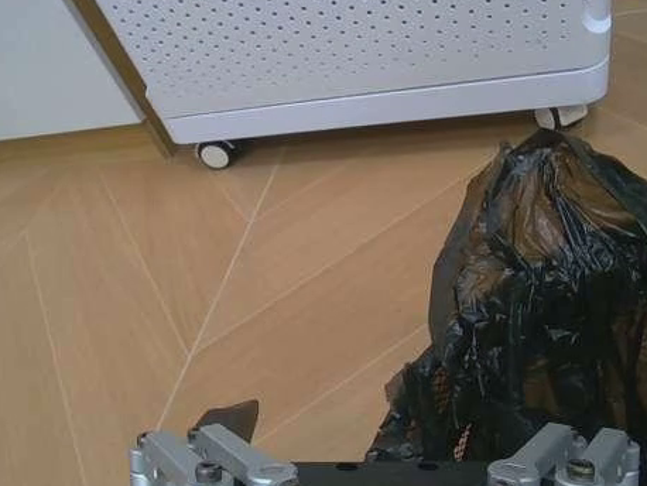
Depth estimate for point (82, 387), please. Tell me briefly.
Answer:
623 mm, roughly.
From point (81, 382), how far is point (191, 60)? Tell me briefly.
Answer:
About 401 mm apart.
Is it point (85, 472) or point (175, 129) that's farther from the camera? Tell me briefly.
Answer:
Point (175, 129) is further.
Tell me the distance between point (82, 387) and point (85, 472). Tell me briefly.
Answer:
108 mm or so.
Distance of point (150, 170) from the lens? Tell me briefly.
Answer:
It's 892 mm away.
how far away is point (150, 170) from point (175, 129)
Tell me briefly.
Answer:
They're about 129 mm apart.
